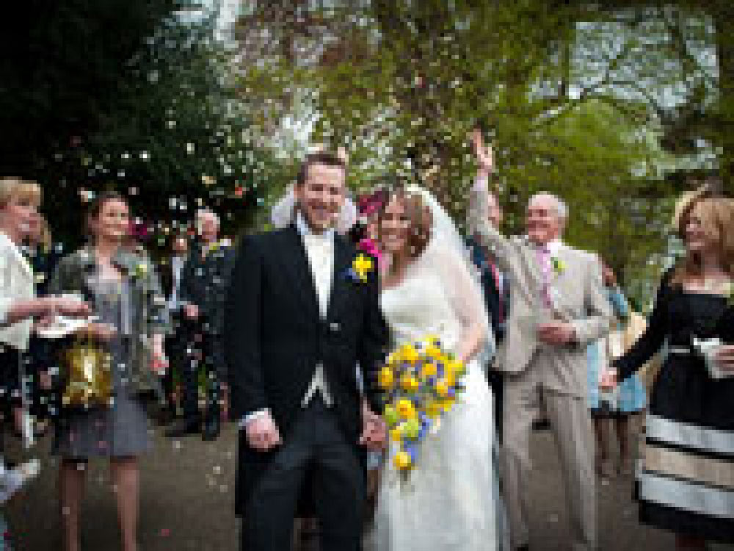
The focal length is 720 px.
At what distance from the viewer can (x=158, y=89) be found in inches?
440

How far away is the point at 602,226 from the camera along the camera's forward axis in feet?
42.3

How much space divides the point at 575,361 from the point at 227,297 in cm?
252

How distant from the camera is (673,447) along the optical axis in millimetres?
3637

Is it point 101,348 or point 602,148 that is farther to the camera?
point 602,148

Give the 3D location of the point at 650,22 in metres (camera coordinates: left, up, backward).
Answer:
(-4.50, 4.02, -11.47)

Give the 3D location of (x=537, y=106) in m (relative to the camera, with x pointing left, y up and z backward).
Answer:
(-2.22, 2.20, -9.41)

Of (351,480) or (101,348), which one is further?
(101,348)

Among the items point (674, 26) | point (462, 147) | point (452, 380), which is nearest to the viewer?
point (452, 380)

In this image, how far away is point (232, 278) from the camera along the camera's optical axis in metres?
3.15

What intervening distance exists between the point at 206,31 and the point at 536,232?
29.3 ft

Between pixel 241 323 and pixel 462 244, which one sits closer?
pixel 241 323

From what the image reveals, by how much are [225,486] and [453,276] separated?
3.31 metres

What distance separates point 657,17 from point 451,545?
402 inches

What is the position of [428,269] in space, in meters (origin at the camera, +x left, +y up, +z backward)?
(-0.34, 0.03, -3.97)

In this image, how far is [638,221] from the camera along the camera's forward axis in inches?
506

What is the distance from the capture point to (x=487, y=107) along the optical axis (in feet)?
26.6

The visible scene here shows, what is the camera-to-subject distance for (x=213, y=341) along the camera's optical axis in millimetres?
7953

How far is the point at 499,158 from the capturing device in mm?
8625

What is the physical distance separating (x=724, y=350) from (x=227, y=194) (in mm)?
9066

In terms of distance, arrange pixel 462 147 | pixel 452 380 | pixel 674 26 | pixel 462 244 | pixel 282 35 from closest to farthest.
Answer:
pixel 452 380 < pixel 462 244 < pixel 462 147 < pixel 674 26 < pixel 282 35

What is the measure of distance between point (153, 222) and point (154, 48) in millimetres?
2763

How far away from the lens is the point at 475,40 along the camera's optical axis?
824 cm
